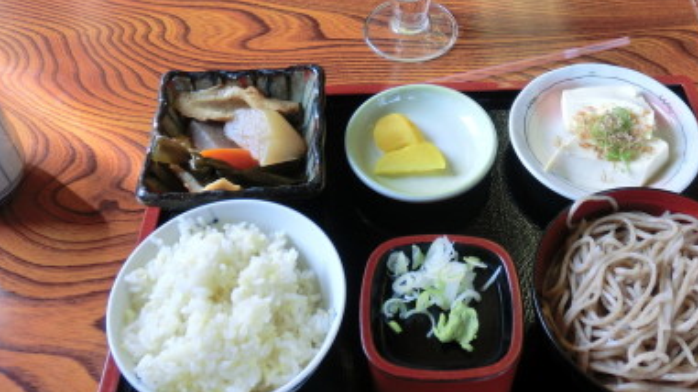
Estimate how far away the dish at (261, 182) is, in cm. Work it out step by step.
Edges: (148, 141), (325, 140)
Actual size ~ 12.2 cm
Size in the image = sqrt((325 - 148)**2 + (141 - 140)**2) = 177 px
Focal length ~ 740 px
Depth = focal length * actual size / size in the image = 740 * 12.2 / 177 = 51.0 cm
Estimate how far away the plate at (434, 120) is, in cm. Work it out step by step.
Edges: (344, 143), (498, 143)
Actual size ~ 10.8 cm
Size in the image = 498 - 344 = 154 px
Depth = focal length * actual size / size in the image = 740 * 10.8 / 154 = 51.9 cm
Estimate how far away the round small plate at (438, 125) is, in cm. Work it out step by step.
Edges: (344, 143), (498, 143)
Actual size ~ 10.8 cm
Size in the image = 498 - 344 = 154 px
Depth = focal length * actual size / size in the image = 740 * 10.8 / 154 = 51.9 cm
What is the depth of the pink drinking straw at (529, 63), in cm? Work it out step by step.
Edges: (431, 83), (630, 39)
Actual size ~ 15.8 cm
Size in the image = sqrt((630 - 431)**2 + (83 - 39)**2) = 204 px
Depth = focal length * actual size / size in the image = 740 * 15.8 / 204 = 57.3 cm
